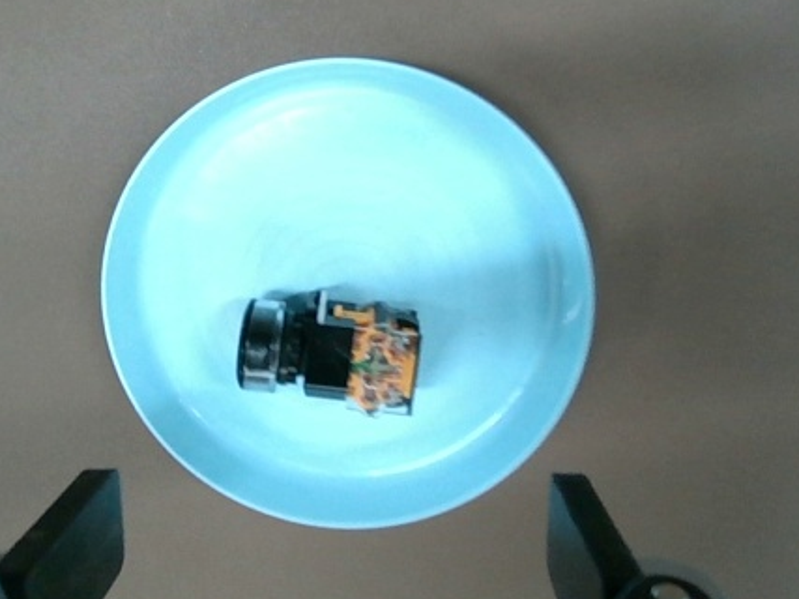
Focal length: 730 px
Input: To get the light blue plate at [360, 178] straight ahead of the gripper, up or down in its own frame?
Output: up
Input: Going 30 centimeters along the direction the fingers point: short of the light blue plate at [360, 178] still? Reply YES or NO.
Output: NO
